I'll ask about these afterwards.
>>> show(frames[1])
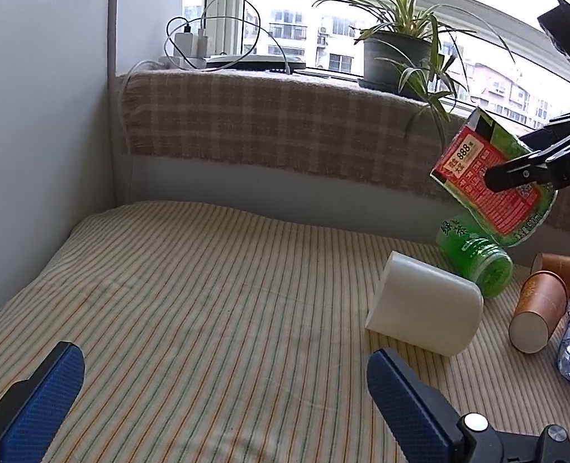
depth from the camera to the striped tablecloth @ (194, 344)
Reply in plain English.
I'd estimate 259 millimetres.
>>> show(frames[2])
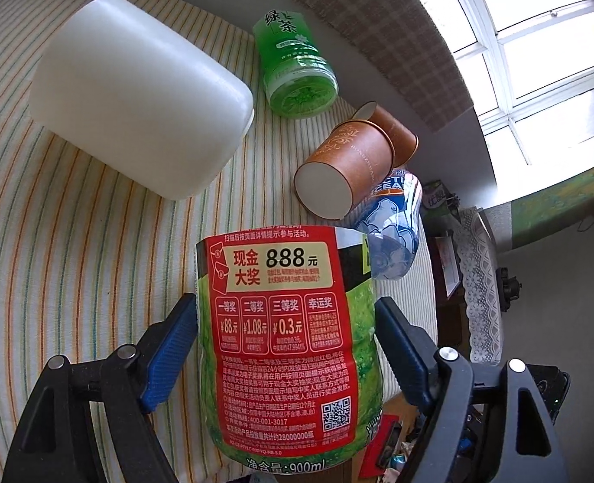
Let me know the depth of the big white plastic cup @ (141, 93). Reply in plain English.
It's about 75 millimetres away.
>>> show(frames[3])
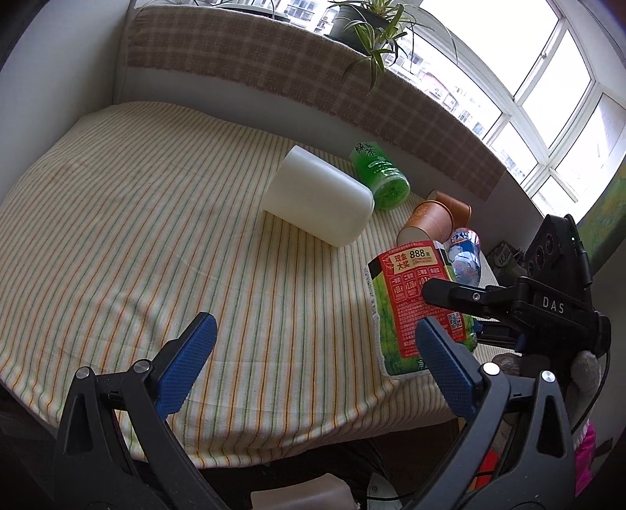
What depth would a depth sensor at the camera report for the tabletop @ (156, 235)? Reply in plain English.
175 millimetres.
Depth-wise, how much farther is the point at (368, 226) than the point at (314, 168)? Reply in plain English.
Just about 109 millimetres.
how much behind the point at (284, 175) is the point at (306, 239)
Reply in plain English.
About 51 millimetres further away.
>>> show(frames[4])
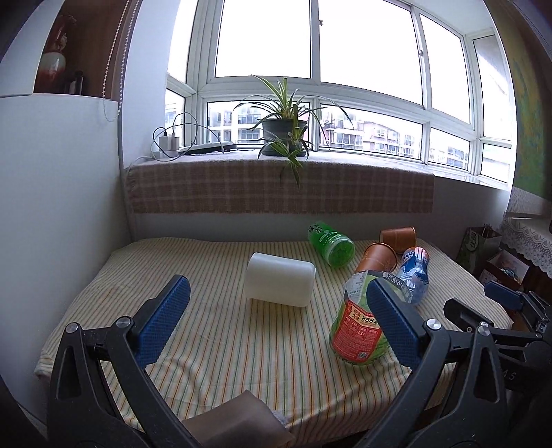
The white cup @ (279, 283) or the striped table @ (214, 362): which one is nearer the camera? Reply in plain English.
The striped table is nearer the lens.
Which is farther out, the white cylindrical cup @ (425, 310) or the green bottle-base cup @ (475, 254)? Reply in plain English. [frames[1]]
The green bottle-base cup is the more distant one.
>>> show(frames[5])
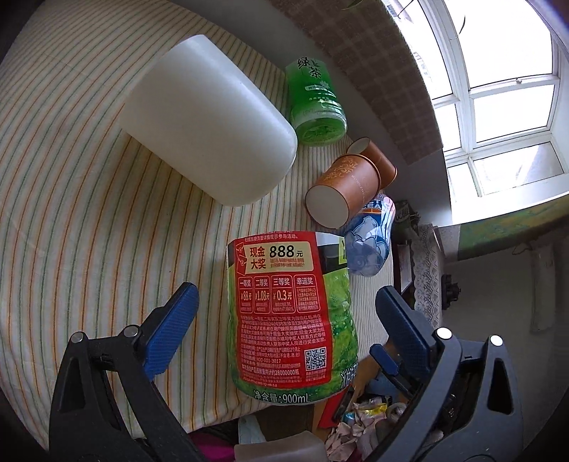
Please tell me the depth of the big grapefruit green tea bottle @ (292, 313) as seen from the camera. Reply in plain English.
About 102 millimetres from the camera.
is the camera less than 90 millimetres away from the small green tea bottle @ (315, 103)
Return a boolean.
false
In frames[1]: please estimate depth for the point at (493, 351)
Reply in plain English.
That's 299 millimetres.
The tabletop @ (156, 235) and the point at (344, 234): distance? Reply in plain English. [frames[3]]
It comes to 173 millimetres.
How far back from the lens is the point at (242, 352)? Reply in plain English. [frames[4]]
Its depth is about 224 millimetres.
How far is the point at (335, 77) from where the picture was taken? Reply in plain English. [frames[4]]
Estimated at 1101 millimetres.
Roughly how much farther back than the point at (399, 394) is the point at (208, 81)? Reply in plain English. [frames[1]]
The point at (208, 81) is 368 millimetres farther back.
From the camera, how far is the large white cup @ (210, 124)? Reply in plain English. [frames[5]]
Its depth is about 93 millimetres.
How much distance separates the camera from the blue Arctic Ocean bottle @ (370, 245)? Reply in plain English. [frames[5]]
It's about 233 millimetres away.
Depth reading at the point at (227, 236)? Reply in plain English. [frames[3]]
Looks like 210 millimetres.
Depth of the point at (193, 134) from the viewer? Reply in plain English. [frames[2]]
The point at (193, 134) sits about 92 millimetres away.
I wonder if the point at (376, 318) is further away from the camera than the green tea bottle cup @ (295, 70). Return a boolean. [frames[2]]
false
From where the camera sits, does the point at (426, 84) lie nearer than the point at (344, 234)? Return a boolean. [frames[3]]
false
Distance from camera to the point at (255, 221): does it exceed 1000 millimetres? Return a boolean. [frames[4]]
false
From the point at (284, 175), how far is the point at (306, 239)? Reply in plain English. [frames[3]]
My estimate is 76 millimetres.
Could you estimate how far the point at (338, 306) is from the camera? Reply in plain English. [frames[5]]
The depth is 110 millimetres.
